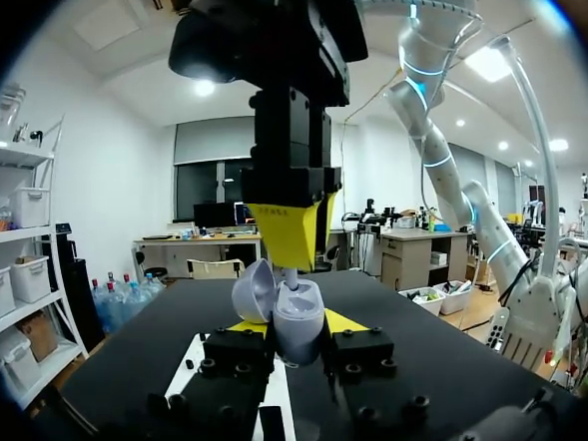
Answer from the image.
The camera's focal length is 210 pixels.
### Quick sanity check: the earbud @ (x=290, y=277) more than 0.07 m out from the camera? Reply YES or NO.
YES

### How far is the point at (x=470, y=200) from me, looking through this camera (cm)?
49.8 cm

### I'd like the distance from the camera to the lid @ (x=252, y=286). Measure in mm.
93 mm

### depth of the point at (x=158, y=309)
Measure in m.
0.405 m

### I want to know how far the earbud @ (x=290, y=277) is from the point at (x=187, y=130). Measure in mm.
3418 mm

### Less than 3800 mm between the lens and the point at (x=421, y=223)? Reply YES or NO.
YES

